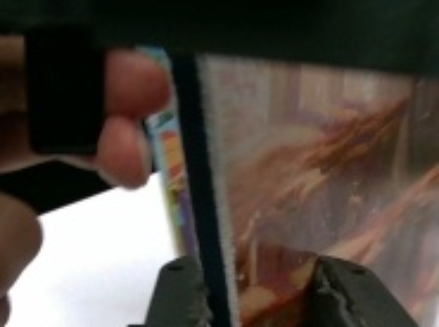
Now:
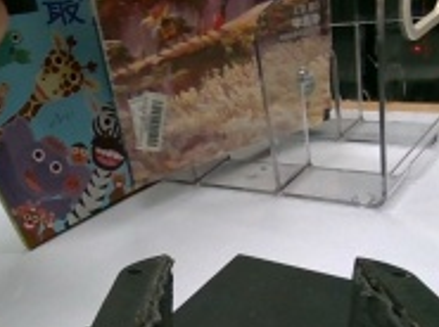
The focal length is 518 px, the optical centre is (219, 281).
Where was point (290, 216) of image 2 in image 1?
out of view
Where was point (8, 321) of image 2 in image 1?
out of view
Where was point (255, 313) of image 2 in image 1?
out of view
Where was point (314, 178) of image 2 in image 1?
out of view
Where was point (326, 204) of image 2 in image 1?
out of view
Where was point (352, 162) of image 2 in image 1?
out of view
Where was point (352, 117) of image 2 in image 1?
out of view
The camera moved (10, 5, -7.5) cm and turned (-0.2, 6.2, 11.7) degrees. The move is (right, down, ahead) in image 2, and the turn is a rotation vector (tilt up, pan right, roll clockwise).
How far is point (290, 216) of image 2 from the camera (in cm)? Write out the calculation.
Match in image 1: out of view, so can't triangulate
Depth ≈ 35.3 cm
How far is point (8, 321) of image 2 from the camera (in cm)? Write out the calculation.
Match in image 1: out of view, so can't triangulate
Depth ≈ 32.3 cm
